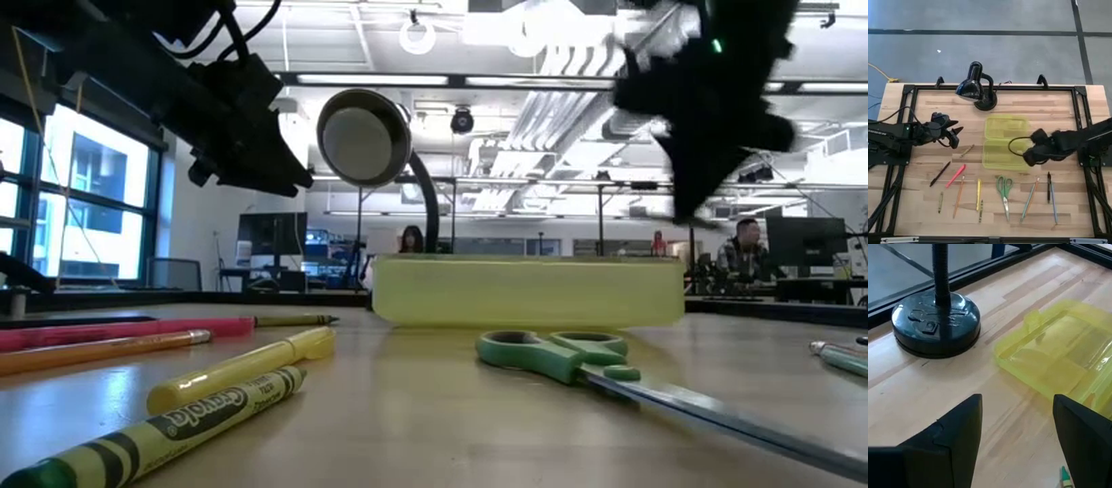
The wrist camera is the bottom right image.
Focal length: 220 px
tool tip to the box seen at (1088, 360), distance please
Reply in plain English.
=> The box seen at (1088, 360) sits 0.255 metres from the gripper's fingertips.
